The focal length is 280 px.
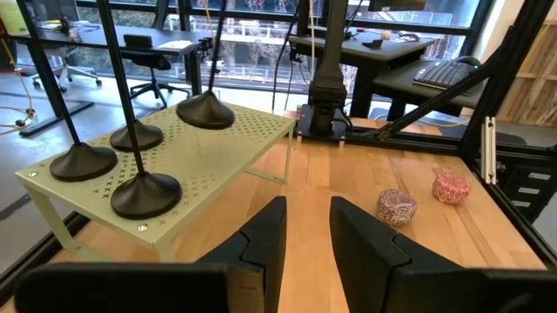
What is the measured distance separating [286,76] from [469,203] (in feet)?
10.361

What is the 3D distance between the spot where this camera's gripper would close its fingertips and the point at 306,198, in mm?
431

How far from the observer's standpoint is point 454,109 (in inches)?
35.86

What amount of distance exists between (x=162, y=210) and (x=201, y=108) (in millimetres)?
131

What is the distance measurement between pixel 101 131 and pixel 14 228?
1161 mm

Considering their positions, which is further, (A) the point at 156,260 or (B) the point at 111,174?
(A) the point at 156,260

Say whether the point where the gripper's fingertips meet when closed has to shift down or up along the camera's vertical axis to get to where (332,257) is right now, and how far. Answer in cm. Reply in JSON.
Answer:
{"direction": "down", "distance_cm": 12.8}

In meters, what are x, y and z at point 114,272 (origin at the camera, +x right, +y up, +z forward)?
(-0.021, -0.014, 0.035)

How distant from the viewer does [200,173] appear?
347 mm

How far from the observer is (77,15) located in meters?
3.244

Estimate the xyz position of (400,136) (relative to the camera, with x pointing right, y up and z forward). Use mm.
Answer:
(318, 60, 747)

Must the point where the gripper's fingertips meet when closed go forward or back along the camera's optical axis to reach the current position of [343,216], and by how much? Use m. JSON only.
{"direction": "back", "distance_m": 0.022}

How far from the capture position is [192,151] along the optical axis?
0.389 m

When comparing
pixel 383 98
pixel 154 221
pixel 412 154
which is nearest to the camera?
pixel 154 221

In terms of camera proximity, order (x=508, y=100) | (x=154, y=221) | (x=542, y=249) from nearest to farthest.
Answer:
(x=154, y=221) → (x=542, y=249) → (x=508, y=100)

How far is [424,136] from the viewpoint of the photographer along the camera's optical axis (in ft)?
2.458

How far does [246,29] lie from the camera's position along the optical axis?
10.662 ft

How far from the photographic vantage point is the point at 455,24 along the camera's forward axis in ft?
10.365

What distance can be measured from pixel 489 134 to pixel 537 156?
0.175 metres

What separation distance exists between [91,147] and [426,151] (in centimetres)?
70.9

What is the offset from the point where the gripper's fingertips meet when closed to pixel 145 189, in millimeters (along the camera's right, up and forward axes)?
(-147, -11, 174)

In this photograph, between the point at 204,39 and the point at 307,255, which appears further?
the point at 204,39

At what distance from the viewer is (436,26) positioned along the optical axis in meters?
3.136

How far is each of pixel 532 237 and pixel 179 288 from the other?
63.7 cm

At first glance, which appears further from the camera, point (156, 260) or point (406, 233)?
point (406, 233)

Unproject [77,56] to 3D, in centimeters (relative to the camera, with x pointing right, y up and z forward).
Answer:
(-255.2, 128.3, 348.3)

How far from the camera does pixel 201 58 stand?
86.45 inches
